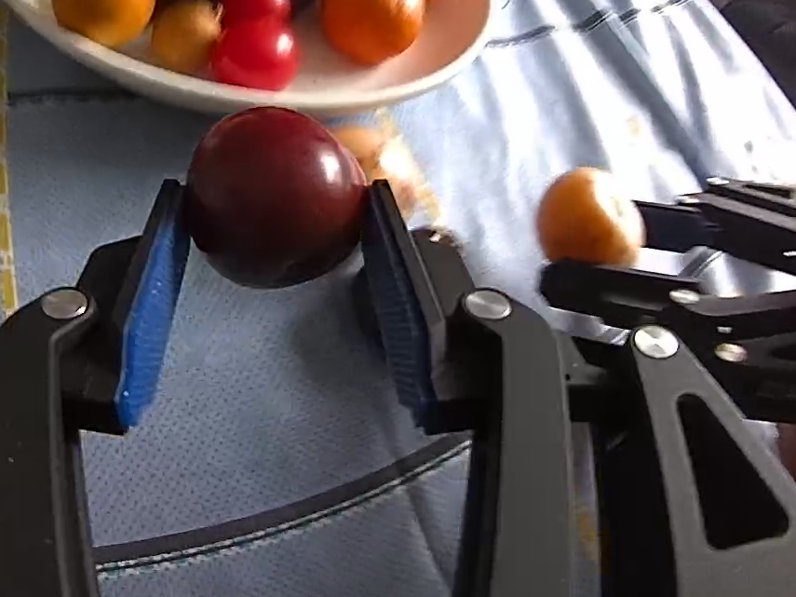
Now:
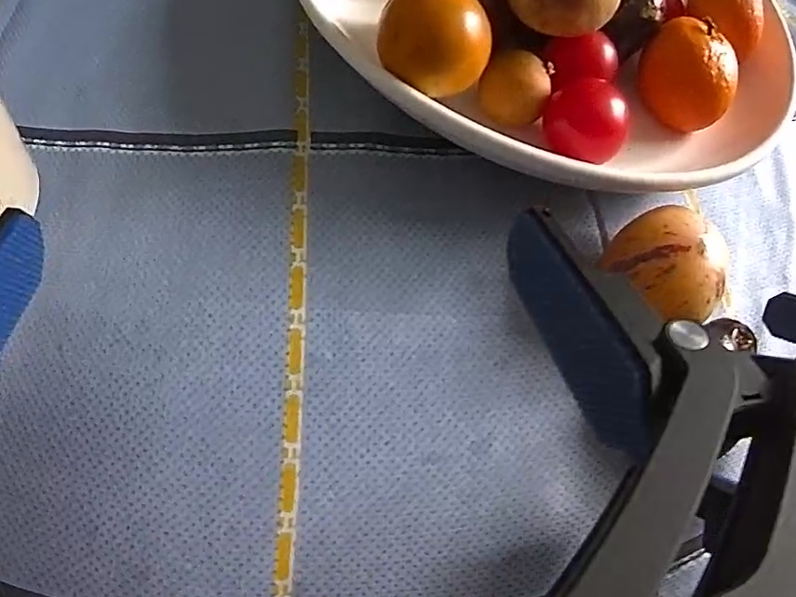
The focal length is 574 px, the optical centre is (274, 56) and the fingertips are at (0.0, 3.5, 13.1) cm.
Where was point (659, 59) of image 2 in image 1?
out of view
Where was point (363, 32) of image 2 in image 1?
out of view
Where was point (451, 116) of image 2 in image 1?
[124, 65]
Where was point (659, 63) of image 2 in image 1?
[339, 2]
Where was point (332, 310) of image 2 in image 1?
[36, 248]
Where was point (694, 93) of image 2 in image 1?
[374, 25]
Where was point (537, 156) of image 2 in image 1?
[208, 94]
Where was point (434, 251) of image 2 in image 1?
[121, 186]
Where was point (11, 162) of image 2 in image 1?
out of view
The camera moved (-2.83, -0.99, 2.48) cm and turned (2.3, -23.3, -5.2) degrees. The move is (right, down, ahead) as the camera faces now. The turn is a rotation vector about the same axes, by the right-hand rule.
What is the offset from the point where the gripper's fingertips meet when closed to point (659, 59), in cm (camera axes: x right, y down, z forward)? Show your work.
Match in image 1: out of view, so can't triangulate
Depth by eye ≈ 18.3 cm
Right of the camera ≈ 14.7 cm
Down from the camera ≈ 0.1 cm
From the fingertips = (right, down, depth) - fingertips = (14.7, 0.1, 18.3) - (0.0, 3.5, 13.1) = (14.7, -3.4, 5.2) cm
Is that point where the fingertips would close? no
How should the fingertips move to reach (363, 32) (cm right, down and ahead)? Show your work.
Match in image 1: out of view, so can't triangulate
Depth by eye ≈ 22.7 cm
Right of the camera = (x - centre x) * depth / focal length = (363 - 274) * 22.7 / 574 = 3.5 cm
Down from the camera = (y - centre y) * depth / focal length = (32 - 56) * 22.7 / 574 = -0.9 cm
From the fingertips = (right, down, depth) - fingertips = (3.5, -0.9, 22.7) - (0.0, 3.5, 13.1) = (3.5, -4.4, 9.6) cm
Is that point where the fingertips would close? no
